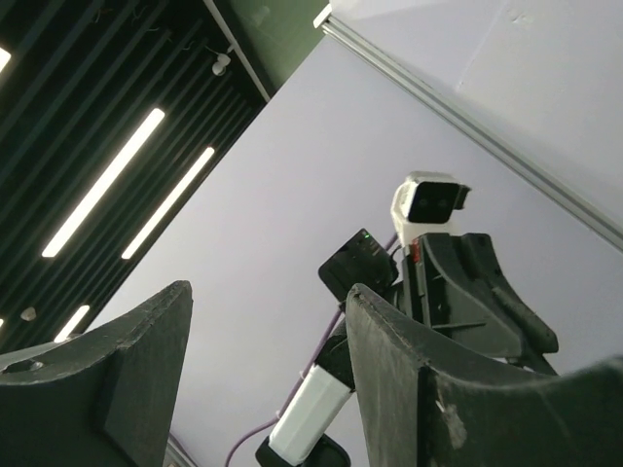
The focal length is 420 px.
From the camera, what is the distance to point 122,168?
100.24 inches

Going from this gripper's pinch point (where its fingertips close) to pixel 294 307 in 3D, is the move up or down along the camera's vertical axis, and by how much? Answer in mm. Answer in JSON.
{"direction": "down", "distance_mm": 155}

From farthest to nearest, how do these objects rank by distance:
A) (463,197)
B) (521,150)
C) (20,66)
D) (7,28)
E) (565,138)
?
(20,66)
(7,28)
(521,150)
(565,138)
(463,197)

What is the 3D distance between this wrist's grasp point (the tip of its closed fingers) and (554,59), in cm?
65.0

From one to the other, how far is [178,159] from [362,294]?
3.083 metres

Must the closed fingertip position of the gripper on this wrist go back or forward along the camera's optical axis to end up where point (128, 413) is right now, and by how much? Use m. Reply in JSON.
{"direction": "back", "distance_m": 0.065}

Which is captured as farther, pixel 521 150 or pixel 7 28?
pixel 7 28

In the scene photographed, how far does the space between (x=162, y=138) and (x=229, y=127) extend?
27.53 inches

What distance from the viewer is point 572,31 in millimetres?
559

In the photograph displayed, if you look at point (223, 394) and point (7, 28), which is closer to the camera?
point (223, 394)

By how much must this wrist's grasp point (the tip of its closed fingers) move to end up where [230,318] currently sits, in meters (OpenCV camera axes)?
(-0.182, 0.186, 0.858)

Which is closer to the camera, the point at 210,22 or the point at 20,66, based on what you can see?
the point at 20,66

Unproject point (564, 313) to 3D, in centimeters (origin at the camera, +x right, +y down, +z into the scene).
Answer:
(52.2, 16.7, 91.3)

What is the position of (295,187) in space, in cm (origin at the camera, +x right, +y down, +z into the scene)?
(-4.0, -10.9, 99.9)

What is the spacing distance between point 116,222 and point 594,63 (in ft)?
9.506

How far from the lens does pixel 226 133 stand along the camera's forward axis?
10.774 feet

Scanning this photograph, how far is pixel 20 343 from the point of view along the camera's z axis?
2834 mm

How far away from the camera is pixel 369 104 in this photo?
985mm

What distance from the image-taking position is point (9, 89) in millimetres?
1639

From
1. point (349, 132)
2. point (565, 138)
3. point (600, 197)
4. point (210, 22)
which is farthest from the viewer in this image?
point (210, 22)

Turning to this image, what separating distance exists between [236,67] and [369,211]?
2.170 meters

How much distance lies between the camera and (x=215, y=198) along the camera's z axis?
1023 mm

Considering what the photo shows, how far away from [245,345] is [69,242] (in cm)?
214.5

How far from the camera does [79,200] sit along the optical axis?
7.962 ft

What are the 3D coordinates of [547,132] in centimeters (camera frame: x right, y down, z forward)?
(41.9, -18.0, 78.7)

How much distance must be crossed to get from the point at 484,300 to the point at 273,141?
78.6 centimetres

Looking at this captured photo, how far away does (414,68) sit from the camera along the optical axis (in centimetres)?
93.4
